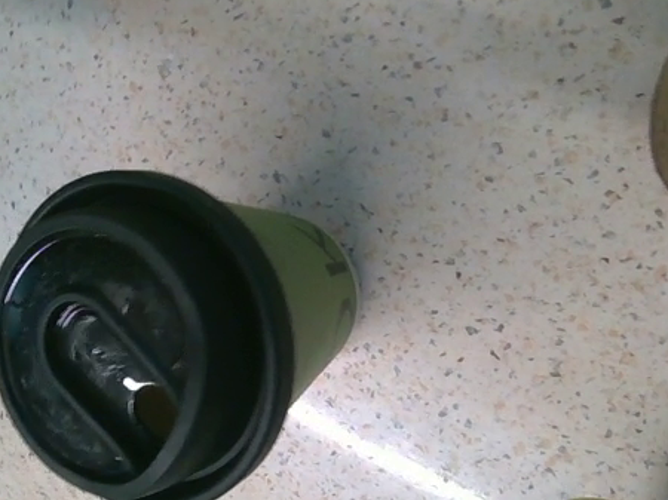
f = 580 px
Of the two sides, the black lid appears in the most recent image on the left.
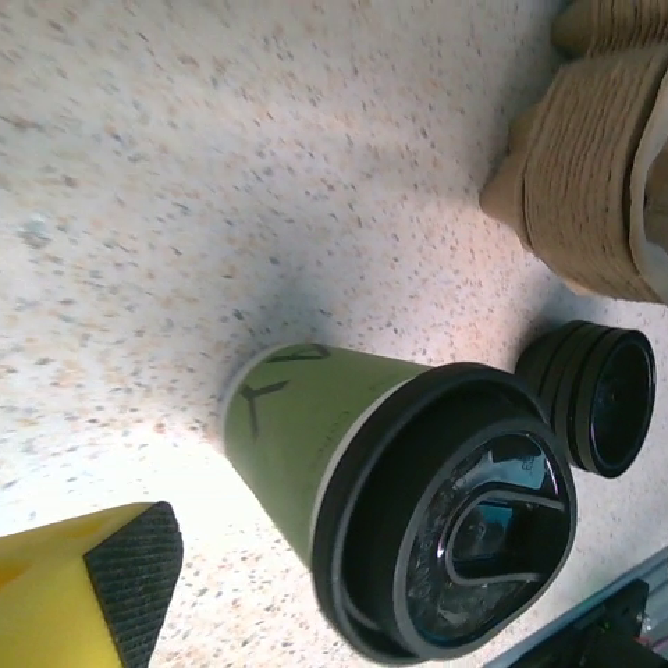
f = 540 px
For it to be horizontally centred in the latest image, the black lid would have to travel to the left.
